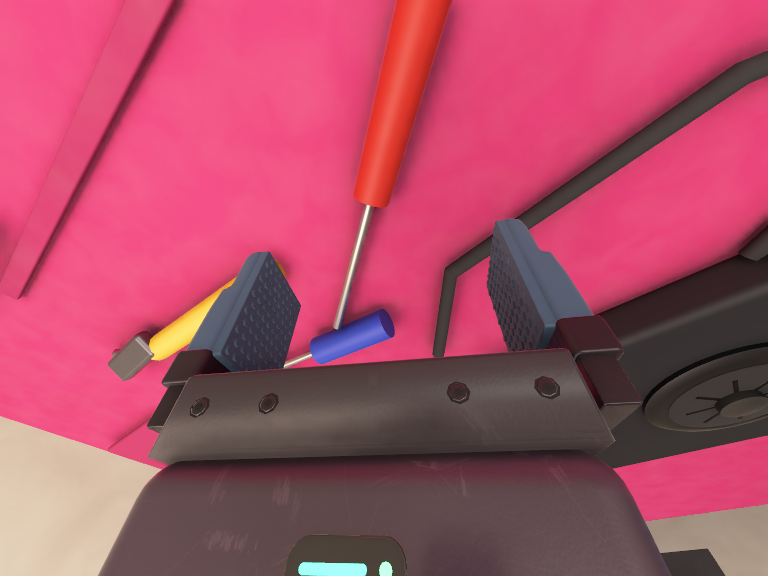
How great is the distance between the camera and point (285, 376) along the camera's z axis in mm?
70

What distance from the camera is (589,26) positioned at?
0.183 m

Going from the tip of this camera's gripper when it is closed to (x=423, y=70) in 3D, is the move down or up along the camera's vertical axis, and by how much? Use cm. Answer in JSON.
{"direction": "up", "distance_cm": 12.8}

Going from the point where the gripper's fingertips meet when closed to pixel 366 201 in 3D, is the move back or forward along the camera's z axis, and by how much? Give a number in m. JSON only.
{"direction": "forward", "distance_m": 0.095}

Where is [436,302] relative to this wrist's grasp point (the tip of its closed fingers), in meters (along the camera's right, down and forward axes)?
(0.061, 0.026, 0.198)

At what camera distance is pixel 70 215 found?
0.897 ft

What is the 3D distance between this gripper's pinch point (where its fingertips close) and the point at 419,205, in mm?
148

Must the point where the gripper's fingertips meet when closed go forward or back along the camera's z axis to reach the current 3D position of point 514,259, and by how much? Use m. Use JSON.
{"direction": "back", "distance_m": 0.036}

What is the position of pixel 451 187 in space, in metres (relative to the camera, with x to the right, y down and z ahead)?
(0.059, -0.088, 0.248)

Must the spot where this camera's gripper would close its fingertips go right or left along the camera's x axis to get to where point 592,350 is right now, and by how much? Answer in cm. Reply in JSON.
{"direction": "right", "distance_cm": 4.9}

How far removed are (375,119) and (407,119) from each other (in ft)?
0.072

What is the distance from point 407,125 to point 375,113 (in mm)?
23

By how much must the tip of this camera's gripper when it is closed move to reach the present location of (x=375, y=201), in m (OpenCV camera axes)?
(-0.007, -0.060, 0.095)

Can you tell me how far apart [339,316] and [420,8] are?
0.257 m

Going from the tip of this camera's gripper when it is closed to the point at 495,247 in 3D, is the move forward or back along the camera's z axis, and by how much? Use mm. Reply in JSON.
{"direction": "back", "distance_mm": 18}

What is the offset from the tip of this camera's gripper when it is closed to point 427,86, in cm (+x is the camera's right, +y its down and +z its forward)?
(3.2, -13.7, 7.4)

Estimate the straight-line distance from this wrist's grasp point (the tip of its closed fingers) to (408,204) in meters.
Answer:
0.146

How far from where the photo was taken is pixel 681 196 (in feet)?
0.814

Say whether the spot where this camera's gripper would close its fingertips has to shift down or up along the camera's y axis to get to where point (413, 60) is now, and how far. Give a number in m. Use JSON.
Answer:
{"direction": "up", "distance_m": 0.130}

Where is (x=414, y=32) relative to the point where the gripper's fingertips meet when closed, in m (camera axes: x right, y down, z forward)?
(0.018, -0.139, 0.033)
